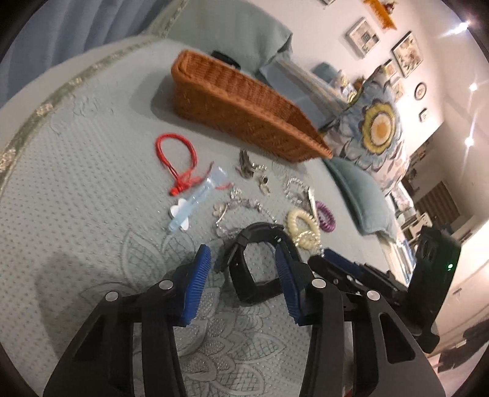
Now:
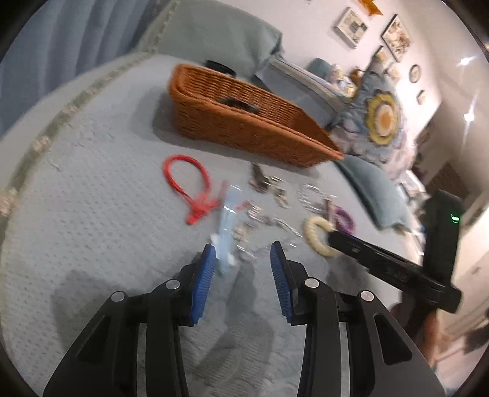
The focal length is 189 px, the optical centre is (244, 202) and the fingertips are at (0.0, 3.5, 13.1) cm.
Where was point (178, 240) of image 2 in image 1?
[159, 208]
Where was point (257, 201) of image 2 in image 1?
[240, 185]
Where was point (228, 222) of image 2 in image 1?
[208, 199]
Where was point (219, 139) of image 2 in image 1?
[213, 123]
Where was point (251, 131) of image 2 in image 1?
[245, 119]
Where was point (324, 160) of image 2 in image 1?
[313, 157]
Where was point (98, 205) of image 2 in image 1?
[91, 171]
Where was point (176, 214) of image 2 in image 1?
[160, 185]
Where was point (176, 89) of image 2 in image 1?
[179, 71]
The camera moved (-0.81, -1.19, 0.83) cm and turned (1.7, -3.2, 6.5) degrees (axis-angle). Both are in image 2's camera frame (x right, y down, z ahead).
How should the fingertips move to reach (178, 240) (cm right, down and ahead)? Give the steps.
Same point in image 1: (159, 208)
Lens distortion: small
With the camera's turn undone = (159, 208) rotated by (-1.7, 3.2, -6.5) degrees = (173, 222)
Shift in y = 222 - 240 = -18 px
Pixels from centre = 222 - 202 = 20 px
Depth = (focal length * move down - pixels from centre * move ahead) / shift = (189 * (-1.19) - 20 * 0.83) / (-18) = (-224.91 - 16.6) / (-18) = -241.51 / (-18) = 13.4 cm
Right of the camera ≈ -4.9 cm
Down from the camera ≈ 2.9 cm
From the fingertips = (right, down, depth) - fingertips = (-4.9, 2.9, 13.4) - (0.0, 3.5, 13.1) = (-4.9, -0.6, 0.3) cm
Would the fingertips close on that exact spot? maybe
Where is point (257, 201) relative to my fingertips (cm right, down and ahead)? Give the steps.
Same point in image 1: (240, 185)
Lens distortion: too large to triangulate
Estimated depth ≈ 19.9 cm
Right of the camera = (x - centre x) * depth / focal length = (257 - 244) * 19.9 / 189 = 1.4 cm
Down from the camera = (y - centre y) * depth / focal length = (201 - 202) * 19.9 / 189 = -0.1 cm
From the fingertips = (right, down, depth) - fingertips = (1.4, -0.1, 19.9) - (0.0, 3.5, 13.1) = (1.4, -3.6, 6.8) cm
Would the fingertips close on that exact spot? no
